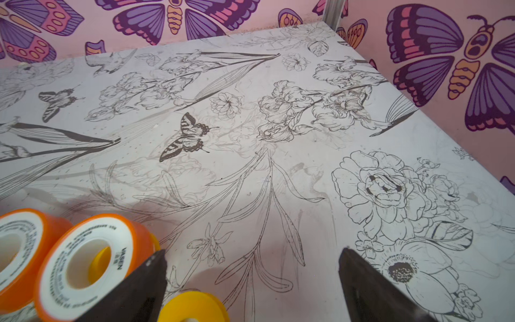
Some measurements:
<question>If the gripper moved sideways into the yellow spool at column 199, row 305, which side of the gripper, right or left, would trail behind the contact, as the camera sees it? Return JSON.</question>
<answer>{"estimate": "right"}</answer>
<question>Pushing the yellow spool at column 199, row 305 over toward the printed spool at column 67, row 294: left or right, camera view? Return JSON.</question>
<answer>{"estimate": "left"}</answer>
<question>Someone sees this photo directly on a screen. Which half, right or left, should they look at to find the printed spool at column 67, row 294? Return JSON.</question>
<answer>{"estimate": "left"}</answer>
